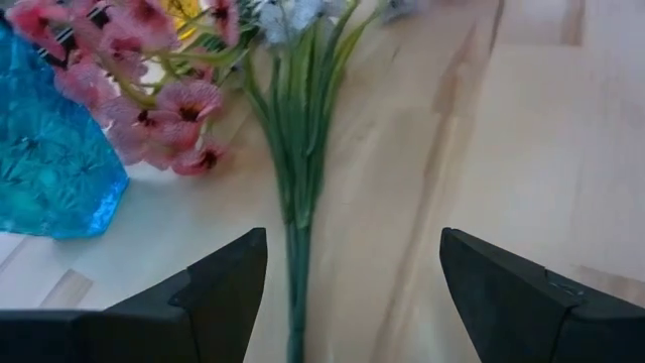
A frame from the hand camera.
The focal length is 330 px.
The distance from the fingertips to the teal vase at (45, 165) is 146 millimetres.
